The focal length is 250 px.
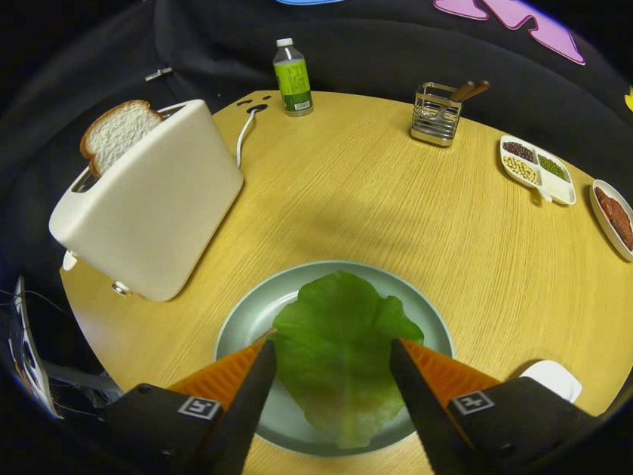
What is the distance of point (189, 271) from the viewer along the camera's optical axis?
254 mm

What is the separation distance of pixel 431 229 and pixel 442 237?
0.052 feet

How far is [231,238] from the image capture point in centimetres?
28.8

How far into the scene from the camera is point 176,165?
208mm

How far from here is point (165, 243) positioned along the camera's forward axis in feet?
0.717

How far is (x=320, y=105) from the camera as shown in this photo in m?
0.512

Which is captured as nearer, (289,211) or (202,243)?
(202,243)

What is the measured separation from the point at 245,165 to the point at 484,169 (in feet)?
1.266

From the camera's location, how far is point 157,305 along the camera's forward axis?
0.246m

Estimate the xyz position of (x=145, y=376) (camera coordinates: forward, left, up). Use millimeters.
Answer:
(192, 207, -181)

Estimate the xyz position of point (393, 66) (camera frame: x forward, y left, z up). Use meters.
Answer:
(0.426, -0.169, 0.468)

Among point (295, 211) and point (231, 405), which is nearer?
point (231, 405)

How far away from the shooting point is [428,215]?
27.1cm

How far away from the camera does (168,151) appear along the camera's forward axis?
19.3cm

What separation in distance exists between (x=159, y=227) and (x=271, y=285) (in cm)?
12.9

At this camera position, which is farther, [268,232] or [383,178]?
[383,178]

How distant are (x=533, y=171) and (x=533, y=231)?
0.145 metres
